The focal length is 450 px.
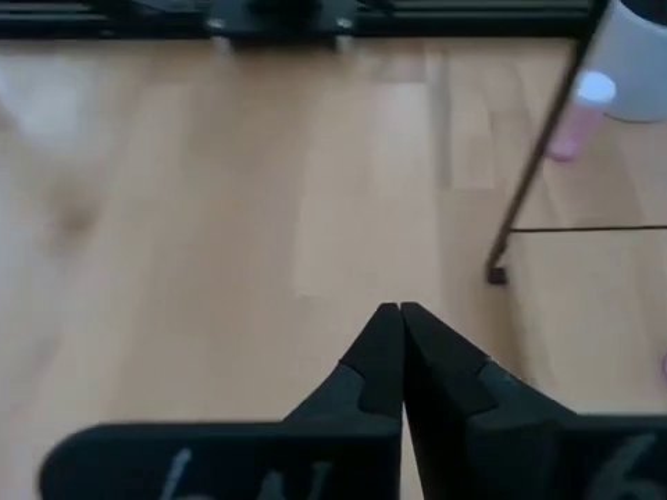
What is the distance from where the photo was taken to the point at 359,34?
39.6 cm

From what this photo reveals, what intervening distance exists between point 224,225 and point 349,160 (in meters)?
0.102

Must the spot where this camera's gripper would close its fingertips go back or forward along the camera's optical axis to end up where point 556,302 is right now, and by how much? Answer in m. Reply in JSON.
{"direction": "forward", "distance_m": 0.113}

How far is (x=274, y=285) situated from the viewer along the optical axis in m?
0.290

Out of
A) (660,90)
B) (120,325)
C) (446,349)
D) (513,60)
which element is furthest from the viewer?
(513,60)

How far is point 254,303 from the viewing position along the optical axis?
28.4cm

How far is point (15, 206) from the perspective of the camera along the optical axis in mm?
338

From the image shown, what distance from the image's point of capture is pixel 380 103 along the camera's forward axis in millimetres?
359

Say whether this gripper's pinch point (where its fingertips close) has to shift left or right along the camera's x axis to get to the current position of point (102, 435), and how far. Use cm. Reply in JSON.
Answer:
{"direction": "left", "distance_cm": 3.5}

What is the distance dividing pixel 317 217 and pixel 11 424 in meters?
0.214

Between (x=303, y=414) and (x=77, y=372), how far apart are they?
26.5cm

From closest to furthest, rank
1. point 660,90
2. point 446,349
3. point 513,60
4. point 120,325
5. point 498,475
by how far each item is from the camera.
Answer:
point 498,475, point 446,349, point 120,325, point 660,90, point 513,60

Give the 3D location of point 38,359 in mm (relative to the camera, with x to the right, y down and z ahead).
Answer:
(-178, 66, 280)

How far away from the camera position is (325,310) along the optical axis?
27.8 centimetres

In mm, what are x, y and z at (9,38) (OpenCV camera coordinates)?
(-305, -200, 436)

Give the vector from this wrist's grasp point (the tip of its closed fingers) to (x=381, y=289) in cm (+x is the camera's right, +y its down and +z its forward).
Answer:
(1.3, 0.7, 17.3)

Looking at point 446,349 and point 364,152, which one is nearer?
point 446,349

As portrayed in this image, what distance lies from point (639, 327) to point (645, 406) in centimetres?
3.8

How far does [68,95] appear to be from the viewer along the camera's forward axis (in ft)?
1.285

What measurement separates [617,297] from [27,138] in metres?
0.433

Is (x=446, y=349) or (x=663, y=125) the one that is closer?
(x=446, y=349)

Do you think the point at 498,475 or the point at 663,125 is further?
the point at 663,125

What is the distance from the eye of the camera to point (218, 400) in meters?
0.258

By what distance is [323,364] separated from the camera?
0.860ft

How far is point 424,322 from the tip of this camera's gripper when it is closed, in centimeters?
1.8

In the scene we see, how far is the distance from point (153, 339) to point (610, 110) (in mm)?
364

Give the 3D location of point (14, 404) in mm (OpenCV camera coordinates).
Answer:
(-183, 89, 268)
